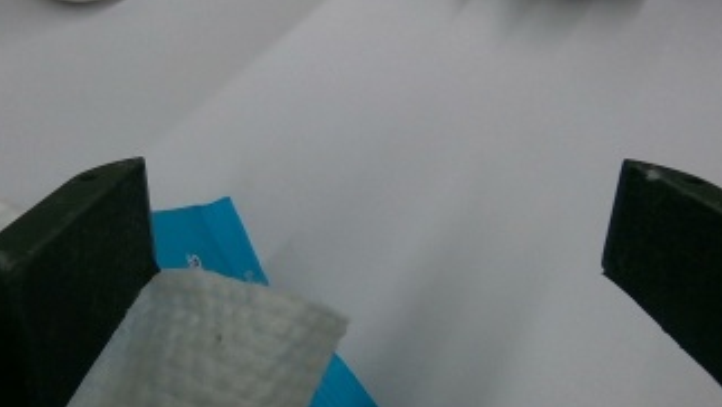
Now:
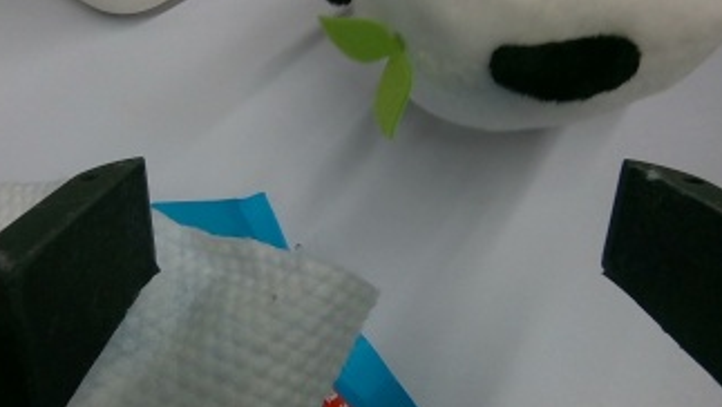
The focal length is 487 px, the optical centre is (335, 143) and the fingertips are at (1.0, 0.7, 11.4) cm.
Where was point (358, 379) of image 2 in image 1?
[331, 404]
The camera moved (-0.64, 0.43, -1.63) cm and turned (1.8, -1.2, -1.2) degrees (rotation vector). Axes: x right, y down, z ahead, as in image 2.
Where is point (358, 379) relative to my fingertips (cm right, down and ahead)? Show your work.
Same point in image 1: (331, 404)
Lens distortion: small
Without the rotation = (331, 404) rotated by (-1.8, 1.2, 1.2) degrees = (335, 424)
Shift in y = 424 − 379 = 45 px
Pixels from centre = 424 − 143 = 281 px
Depth = (focal length × move down − pixels from centre × move ahead) ÷ shift = (487 × 0.43 − 281 × (-1.63)) ÷ 45 = (209.41 − (-458.03)) ÷ 45 = 667.44 ÷ 45 = 14.8 cm
Right of the camera = (x − centre x) × depth ÷ focal length = (358 − 335) × 14.8 ÷ 487 = 0.7 cm
Down from the camera = (y − centre y) × depth ÷ focal length = (379 − 143) × 14.8 ÷ 487 = 7.2 cm
From the fingertips = (right, down, depth) − fingertips = (0.7, 7.2, 14.8) − (1.0, 0.7, 11.4) = (-0.3, 6.5, 3.4) cm
Between the fingers? no
